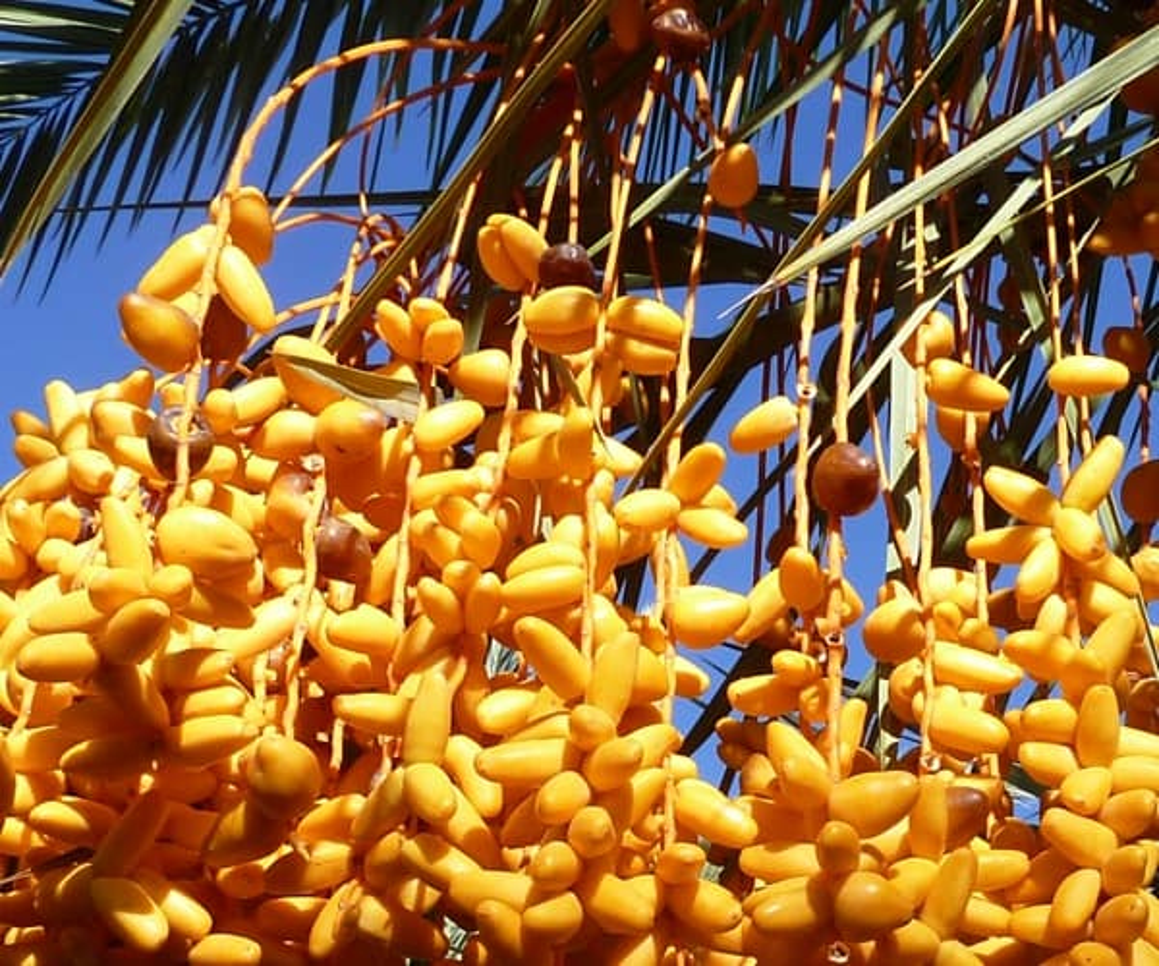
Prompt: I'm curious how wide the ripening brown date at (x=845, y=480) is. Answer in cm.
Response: I'd estimate 2.3cm.

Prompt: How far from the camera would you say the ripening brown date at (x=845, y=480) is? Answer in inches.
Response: Its depth is about 36.5in.

